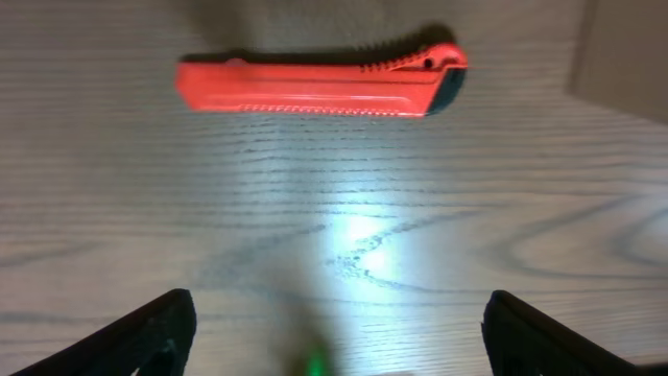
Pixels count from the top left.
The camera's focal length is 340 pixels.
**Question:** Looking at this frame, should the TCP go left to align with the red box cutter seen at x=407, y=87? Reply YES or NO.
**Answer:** NO

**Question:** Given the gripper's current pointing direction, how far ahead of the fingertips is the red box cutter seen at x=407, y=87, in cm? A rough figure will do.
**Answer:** About 11 centimetres.

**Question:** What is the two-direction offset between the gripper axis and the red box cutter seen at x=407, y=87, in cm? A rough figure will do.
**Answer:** 4 centimetres right, then 4 centimetres up.

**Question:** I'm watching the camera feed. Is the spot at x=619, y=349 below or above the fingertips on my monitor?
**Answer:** Below.

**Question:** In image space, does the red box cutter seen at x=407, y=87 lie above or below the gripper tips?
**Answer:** Above.

